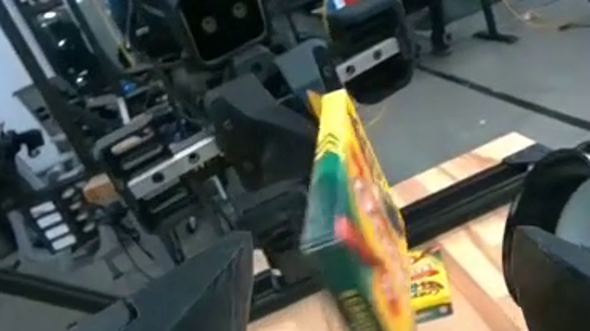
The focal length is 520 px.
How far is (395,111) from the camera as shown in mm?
3922

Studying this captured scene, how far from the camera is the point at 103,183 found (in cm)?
165.3

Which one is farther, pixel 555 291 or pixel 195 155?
pixel 195 155

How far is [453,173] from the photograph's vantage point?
2.548ft

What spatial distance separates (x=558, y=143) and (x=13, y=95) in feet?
10.887

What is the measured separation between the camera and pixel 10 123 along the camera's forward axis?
6.355 feet

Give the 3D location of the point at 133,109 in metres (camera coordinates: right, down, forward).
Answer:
(-0.787, -0.276, 2.654)

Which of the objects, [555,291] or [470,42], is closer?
[555,291]

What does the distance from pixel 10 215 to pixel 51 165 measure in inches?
9.67

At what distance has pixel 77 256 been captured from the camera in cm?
192.5

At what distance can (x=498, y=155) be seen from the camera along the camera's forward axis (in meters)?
0.769

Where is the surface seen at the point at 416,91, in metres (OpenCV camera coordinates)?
(0.986, -0.595, 4.134)

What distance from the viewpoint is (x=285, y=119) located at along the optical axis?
248 mm

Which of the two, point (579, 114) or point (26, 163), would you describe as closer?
point (26, 163)

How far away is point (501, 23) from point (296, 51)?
5.161m

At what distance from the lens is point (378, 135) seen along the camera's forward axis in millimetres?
3590

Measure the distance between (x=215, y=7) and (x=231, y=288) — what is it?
8.36 inches
